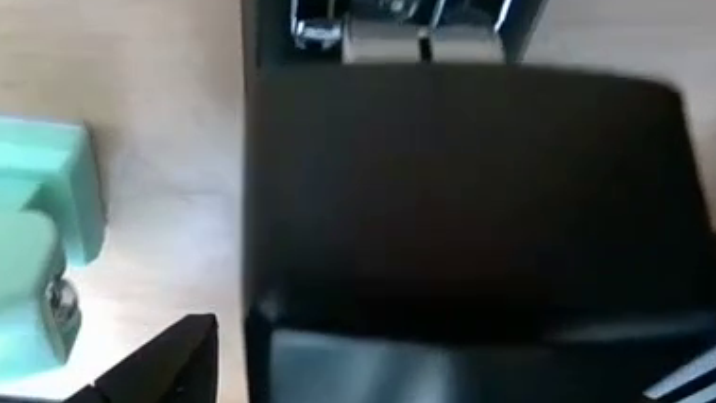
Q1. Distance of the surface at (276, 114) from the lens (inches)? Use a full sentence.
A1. The surface at (276, 114) appears at a camera distance of 2.1 inches.

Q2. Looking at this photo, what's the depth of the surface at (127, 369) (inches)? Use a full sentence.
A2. Measured from the camera, the surface at (127, 369) is 2.9 inches away.

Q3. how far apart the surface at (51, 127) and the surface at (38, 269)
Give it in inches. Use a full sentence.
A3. The distance separating the surface at (51, 127) and the surface at (38, 269) is roughly 1.0 inches.

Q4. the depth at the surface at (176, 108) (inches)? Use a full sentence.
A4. The estimated depth of the surface at (176, 108) from the camera is 4.0 inches.

